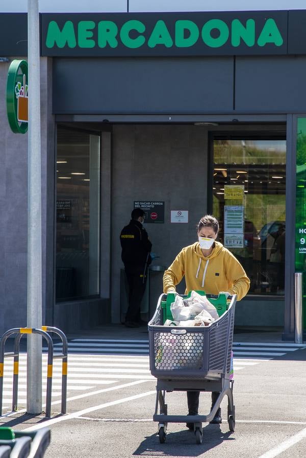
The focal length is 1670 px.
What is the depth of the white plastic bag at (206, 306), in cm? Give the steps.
Opposite edges: (188, 299), (217, 311)
True span ~ 25.2 cm
Apparent span = sqrt((217 - 188)**2 + (311 - 299)**2) = 31 px
Depth = focal length * true span / apparent span = 1670 * 25.2 / 31 = 1357.5 cm
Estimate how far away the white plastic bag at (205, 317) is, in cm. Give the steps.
Opposite edges: (195, 326), (209, 313)
True span ~ 14.9 cm
Apparent span = sqrt((209 - 195)**2 + (326 - 313)**2) = 19 px
Depth = focal length * true span / apparent span = 1670 * 14.9 / 19 = 1309.6 cm
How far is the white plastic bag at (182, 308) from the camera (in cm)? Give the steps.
Opposite edges: (178, 295), (178, 321)
True span ~ 21.9 cm
Apparent span = 321 - 295 = 26 px
Depth = focal length * true span / apparent span = 1670 * 21.9 / 26 = 1406.7 cm
